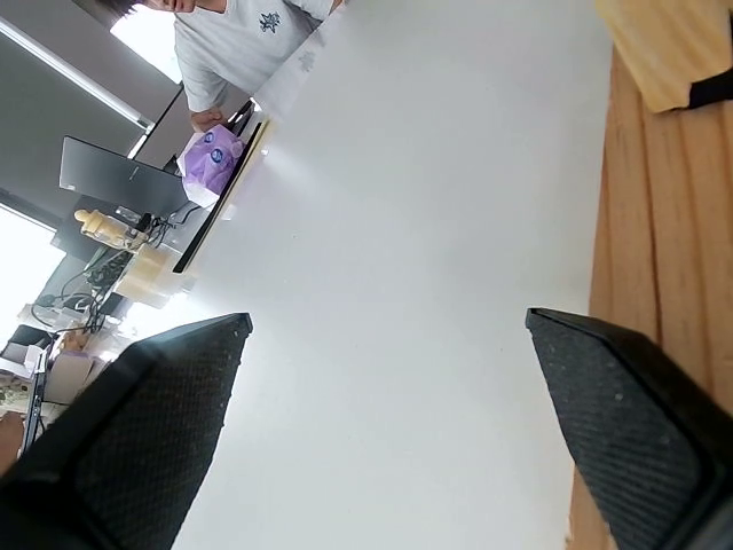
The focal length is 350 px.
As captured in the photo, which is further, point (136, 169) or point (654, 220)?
point (136, 169)

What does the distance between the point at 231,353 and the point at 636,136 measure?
5.85 inches

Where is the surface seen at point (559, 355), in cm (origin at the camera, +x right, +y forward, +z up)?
(4.2, 8.1, -1.4)

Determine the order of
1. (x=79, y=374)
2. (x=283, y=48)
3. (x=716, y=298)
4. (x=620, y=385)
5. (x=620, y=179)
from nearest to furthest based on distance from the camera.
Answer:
(x=620, y=385) < (x=716, y=298) < (x=620, y=179) < (x=79, y=374) < (x=283, y=48)

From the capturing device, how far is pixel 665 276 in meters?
0.095

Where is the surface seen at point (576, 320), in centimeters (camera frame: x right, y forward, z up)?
(4.5, 7.9, -0.5)

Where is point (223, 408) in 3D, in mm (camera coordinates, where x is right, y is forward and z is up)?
(-39, 87, -28)

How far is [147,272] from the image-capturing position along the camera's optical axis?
61.7 centimetres

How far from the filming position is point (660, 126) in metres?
0.117

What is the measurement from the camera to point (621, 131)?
0.126 m

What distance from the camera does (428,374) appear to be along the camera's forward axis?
5.48 inches

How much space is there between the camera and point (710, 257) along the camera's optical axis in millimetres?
96

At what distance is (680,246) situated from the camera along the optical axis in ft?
0.323

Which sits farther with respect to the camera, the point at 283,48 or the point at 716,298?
the point at 283,48

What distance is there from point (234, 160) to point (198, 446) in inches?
24.92

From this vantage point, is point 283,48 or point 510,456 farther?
point 283,48

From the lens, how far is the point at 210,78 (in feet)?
3.343

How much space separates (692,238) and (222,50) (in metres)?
1.214

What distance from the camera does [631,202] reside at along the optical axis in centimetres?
10.7

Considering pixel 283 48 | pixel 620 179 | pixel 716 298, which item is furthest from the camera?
pixel 283 48
